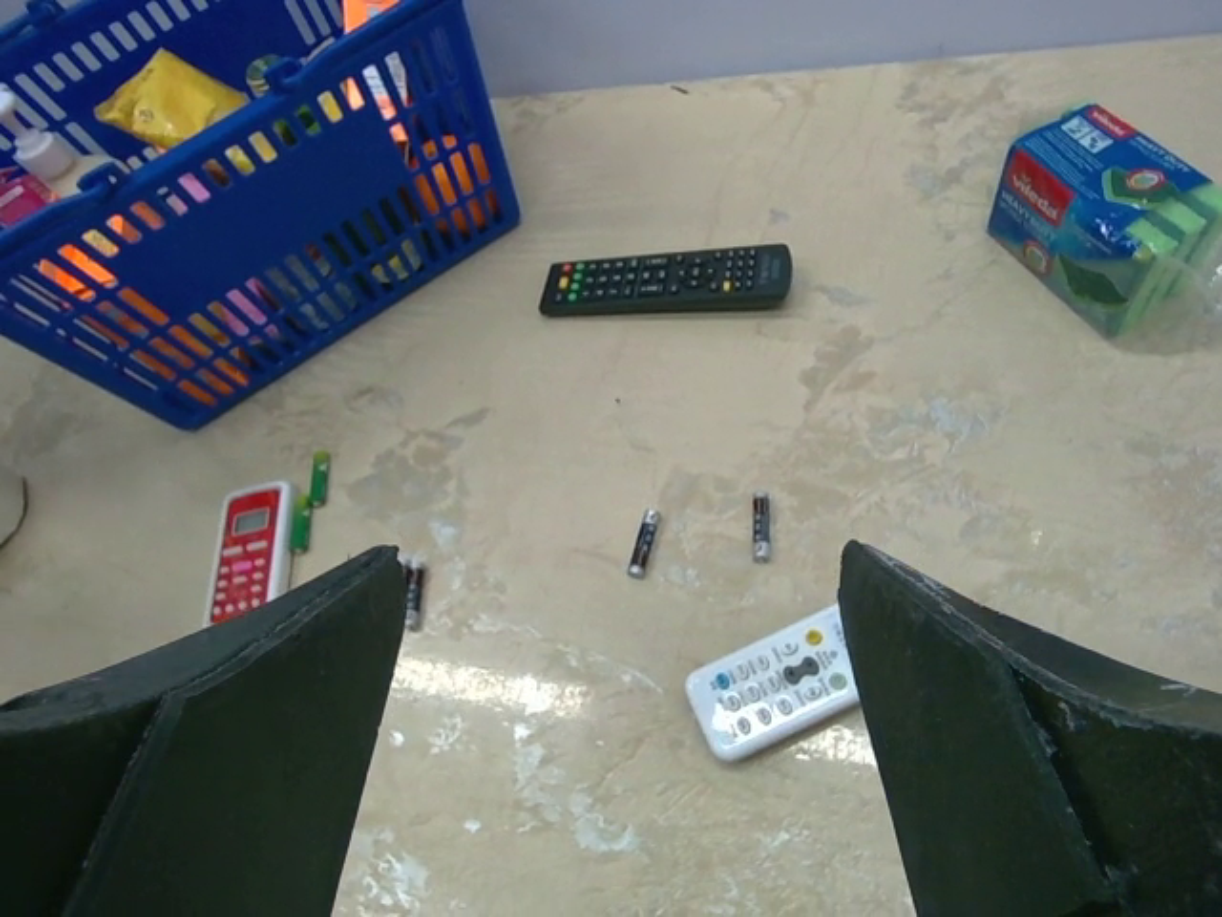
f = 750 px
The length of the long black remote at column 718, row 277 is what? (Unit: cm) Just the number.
18

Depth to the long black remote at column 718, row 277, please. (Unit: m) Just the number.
0.52

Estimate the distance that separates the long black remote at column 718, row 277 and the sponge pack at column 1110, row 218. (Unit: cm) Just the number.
23

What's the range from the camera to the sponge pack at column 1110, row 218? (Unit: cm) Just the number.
42

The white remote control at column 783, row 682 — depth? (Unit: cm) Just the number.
38

